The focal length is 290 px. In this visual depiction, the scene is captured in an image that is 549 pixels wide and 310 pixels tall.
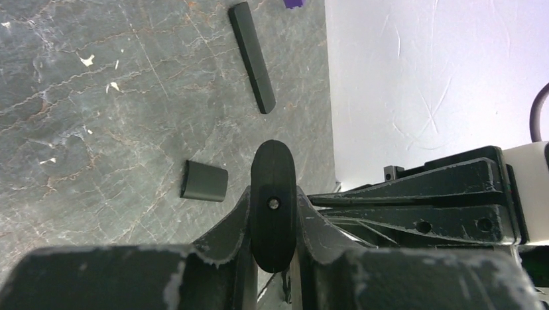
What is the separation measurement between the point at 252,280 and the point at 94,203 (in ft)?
0.616

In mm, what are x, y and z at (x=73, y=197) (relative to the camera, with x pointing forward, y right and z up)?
(205, -144, -30)

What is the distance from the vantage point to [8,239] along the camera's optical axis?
0.572ft

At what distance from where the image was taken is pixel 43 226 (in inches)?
7.45

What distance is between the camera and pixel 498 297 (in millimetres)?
30

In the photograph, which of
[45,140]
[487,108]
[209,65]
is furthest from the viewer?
[487,108]

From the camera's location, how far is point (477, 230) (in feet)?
0.539

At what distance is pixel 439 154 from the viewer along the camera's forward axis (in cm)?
70.4

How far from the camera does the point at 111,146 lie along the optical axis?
229 millimetres

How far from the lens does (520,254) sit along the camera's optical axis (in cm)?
25.2

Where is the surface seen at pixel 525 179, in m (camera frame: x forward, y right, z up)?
(0.170, 0.153, -0.015)

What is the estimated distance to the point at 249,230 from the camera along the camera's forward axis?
0.302 feet

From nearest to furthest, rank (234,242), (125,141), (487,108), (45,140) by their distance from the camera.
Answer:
(234,242) < (45,140) < (125,141) < (487,108)

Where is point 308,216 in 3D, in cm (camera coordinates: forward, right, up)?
(9.9, 1.2, -2.1)

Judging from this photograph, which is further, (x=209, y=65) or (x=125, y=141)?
(x=209, y=65)

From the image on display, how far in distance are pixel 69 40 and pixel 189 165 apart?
146 mm

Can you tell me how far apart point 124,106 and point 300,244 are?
21.7cm

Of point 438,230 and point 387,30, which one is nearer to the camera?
point 438,230

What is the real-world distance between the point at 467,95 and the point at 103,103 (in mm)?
715

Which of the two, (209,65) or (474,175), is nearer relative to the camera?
(474,175)

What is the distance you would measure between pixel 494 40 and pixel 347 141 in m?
0.390

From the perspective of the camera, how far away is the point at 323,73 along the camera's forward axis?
69.1 cm
